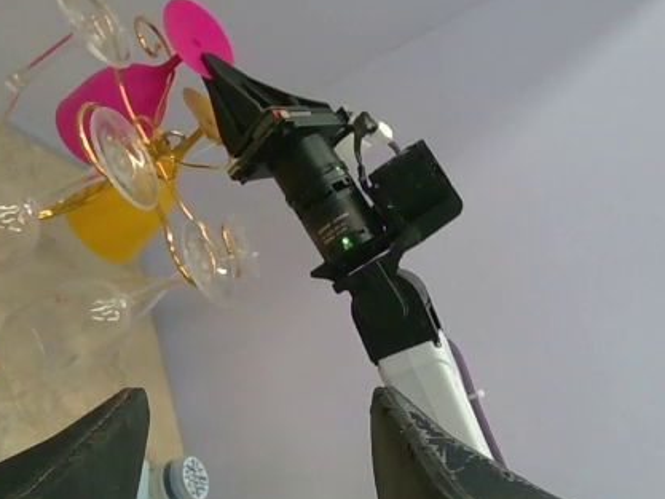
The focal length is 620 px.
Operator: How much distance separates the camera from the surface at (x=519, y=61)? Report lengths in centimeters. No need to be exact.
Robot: 97
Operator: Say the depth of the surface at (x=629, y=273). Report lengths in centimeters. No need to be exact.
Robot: 86
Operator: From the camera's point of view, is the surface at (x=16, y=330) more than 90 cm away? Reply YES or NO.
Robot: NO
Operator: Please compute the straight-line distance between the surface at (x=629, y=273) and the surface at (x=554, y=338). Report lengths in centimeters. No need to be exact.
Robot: 13
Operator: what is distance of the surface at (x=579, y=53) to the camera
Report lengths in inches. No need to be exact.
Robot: 37
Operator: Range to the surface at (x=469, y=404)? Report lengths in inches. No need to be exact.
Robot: 19
